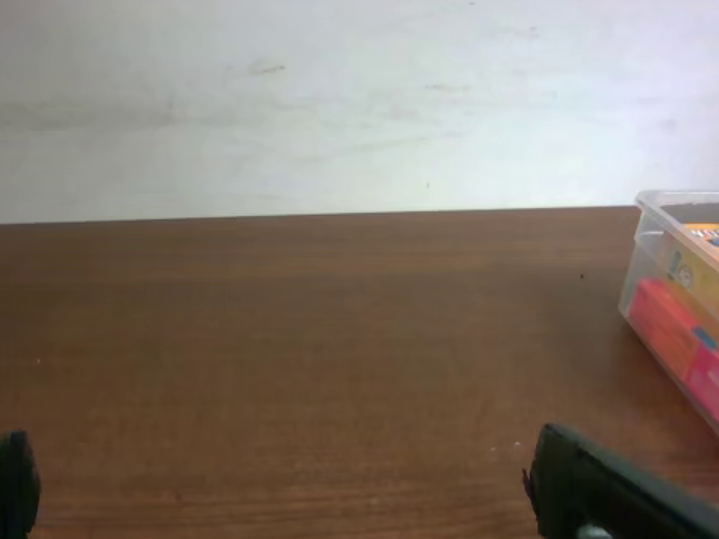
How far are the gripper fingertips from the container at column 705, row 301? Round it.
14 inches.
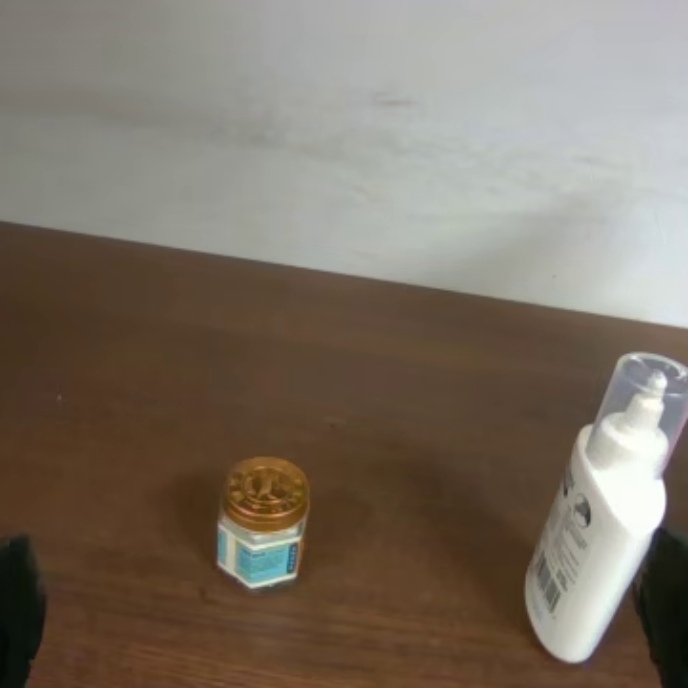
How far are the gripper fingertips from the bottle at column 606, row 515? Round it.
7 inches.
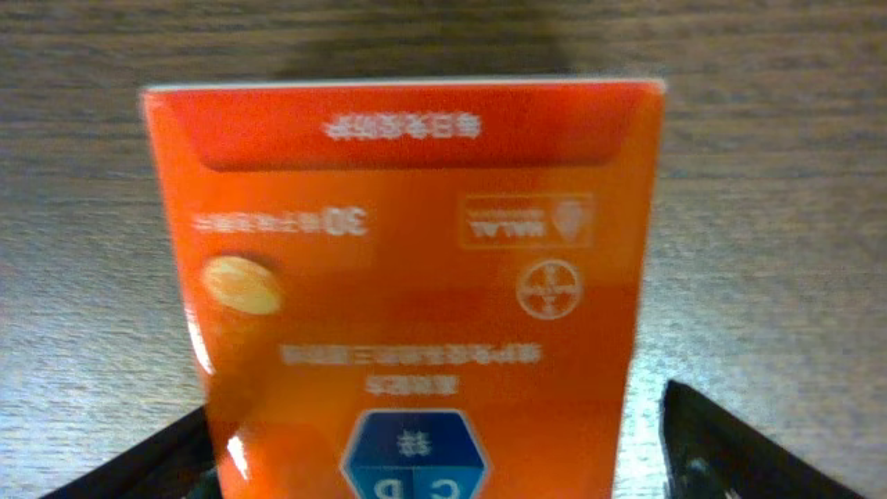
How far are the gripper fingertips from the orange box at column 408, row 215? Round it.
2 inches.
